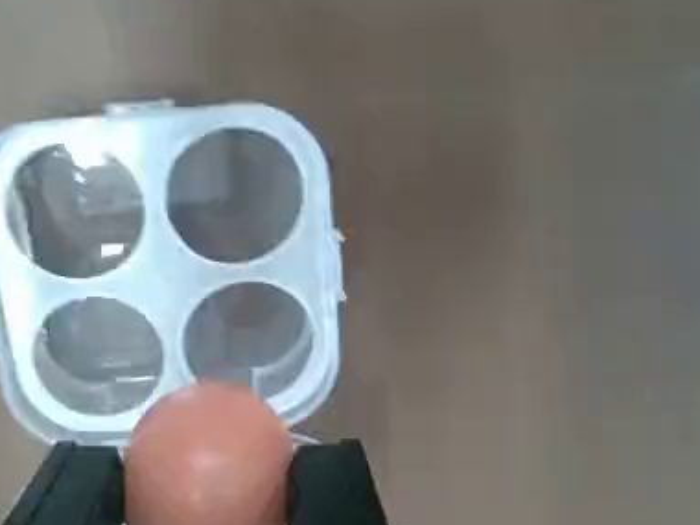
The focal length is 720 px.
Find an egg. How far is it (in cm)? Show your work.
Pixel: (209, 452)
Endpoints: (126, 475), (283, 490)
Span in the image = √((283 - 126)² + (490 - 475)²) = 158 px
Physical span ≈ 2.8 cm
Depth = focal length × physical span / span in the image = 720 × 2.8 / 158 = 12.8 cm
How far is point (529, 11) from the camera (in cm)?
22.7
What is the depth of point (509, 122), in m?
0.24
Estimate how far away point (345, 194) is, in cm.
23.8
